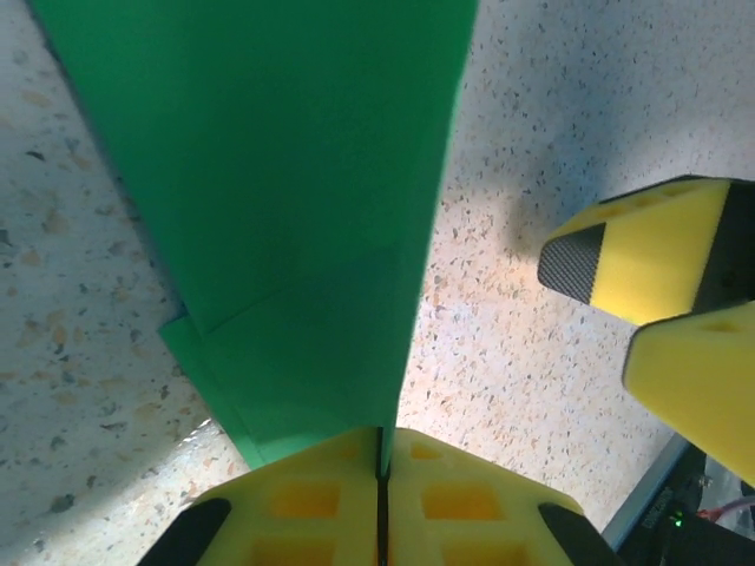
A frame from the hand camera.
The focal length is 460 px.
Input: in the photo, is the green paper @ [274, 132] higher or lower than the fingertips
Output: higher
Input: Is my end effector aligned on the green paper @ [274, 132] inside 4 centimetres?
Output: nope
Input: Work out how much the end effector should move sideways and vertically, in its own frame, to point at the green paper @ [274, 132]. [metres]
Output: left by 0.023 metres and up by 0.057 metres
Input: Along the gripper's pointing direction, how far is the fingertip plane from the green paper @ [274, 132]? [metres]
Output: 0.031 metres
